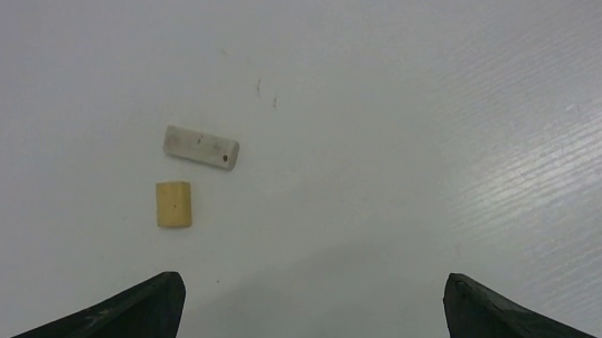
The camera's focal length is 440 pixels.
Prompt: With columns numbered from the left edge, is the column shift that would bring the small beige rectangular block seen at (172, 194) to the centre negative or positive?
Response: Positive.

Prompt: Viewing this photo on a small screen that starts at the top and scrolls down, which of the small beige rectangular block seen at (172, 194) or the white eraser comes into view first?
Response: The white eraser.

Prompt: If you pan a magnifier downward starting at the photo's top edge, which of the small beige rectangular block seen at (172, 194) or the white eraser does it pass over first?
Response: The white eraser.

